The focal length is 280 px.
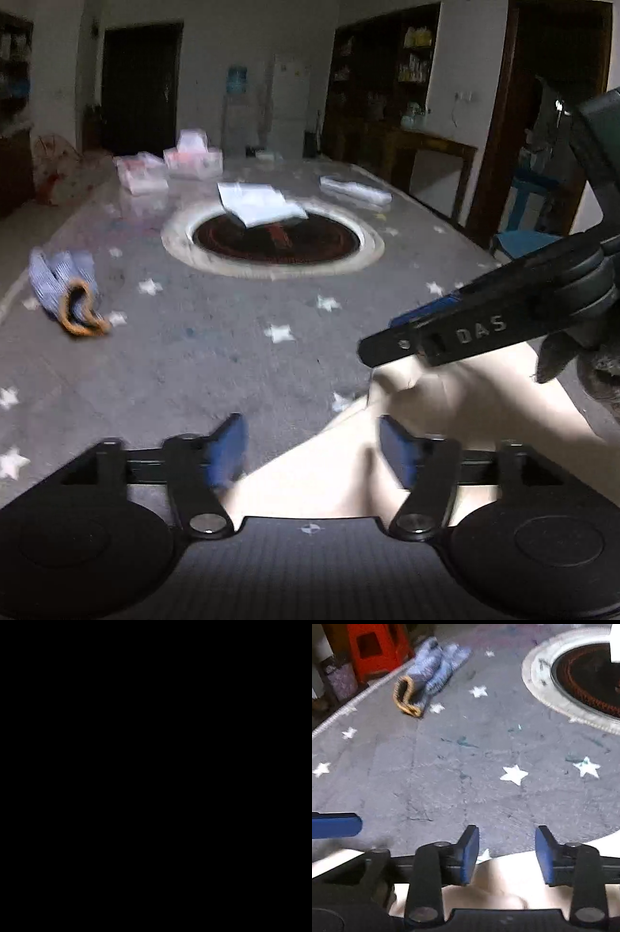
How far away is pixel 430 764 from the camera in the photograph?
286 mm

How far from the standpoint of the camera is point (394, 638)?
1.77 m

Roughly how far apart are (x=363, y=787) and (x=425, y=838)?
100 mm

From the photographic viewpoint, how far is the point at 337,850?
240 millimetres

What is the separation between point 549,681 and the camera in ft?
1.14

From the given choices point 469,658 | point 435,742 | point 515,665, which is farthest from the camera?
point 469,658

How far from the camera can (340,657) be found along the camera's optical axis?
1661mm

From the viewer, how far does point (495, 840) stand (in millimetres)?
216

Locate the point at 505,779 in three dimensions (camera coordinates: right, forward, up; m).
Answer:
(0.036, 0.253, -0.002)

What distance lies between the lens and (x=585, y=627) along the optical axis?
454 mm

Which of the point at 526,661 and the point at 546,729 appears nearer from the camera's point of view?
the point at 546,729

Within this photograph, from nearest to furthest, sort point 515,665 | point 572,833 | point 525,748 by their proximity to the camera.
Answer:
point 572,833, point 525,748, point 515,665

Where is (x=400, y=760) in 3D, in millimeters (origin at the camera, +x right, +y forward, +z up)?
(-71, 299, 18)

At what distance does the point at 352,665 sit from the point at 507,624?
1584 mm

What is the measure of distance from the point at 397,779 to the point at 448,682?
18.0 centimetres

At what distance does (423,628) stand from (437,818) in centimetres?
236.1

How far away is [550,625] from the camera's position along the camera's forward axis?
478mm

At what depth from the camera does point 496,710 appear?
0.32m

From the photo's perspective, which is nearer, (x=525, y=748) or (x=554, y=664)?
(x=525, y=748)

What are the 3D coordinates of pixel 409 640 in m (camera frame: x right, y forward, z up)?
(-0.479, 2.028, 1.072)

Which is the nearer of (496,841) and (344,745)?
(496,841)

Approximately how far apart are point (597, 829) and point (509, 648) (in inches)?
13.54

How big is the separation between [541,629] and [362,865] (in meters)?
0.52
